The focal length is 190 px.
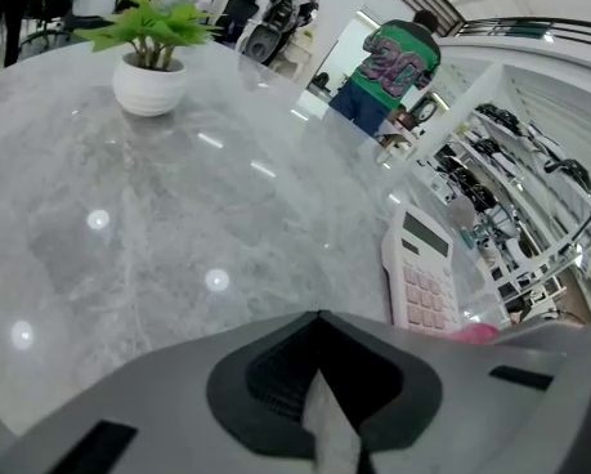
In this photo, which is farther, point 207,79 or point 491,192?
point 491,192

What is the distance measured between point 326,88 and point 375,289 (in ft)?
17.76

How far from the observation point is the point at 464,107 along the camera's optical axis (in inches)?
65.47

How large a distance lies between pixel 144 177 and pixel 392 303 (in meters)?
0.20

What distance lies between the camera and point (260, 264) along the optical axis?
0.382 feet

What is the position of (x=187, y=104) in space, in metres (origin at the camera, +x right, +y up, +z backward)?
(-0.113, 0.131, -0.160)

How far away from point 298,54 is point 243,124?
3.10 meters

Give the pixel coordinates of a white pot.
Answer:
[148, 86]

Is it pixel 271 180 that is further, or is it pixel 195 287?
pixel 271 180

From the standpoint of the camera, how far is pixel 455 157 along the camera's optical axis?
199.4 cm

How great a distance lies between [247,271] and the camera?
0.11 metres

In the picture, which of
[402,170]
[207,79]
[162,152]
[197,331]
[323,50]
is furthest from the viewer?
[323,50]

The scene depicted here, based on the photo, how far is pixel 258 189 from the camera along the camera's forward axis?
0.490 feet

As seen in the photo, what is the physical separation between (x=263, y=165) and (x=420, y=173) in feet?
9.06

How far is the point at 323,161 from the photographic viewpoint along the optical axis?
24.2cm

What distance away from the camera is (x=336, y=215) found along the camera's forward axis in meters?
0.18

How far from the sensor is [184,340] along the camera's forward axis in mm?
76

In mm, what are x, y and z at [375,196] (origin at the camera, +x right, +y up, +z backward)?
(119, 60, -269)
